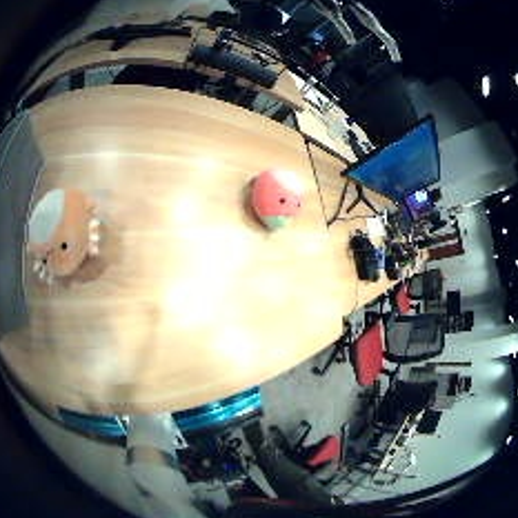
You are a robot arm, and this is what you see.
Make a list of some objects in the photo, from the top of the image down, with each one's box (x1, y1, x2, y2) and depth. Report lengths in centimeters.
- computer monitor: [342, 116, 440, 205]; 55.1 cm
- red plush toy: [251, 169, 302, 231]; 31.4 cm
- computer monitor: [405, 189, 434, 220]; 105.4 cm
- red office chair: [394, 282, 414, 313]; 162.7 cm
- red office chair: [349, 320, 385, 387]; 93.3 cm

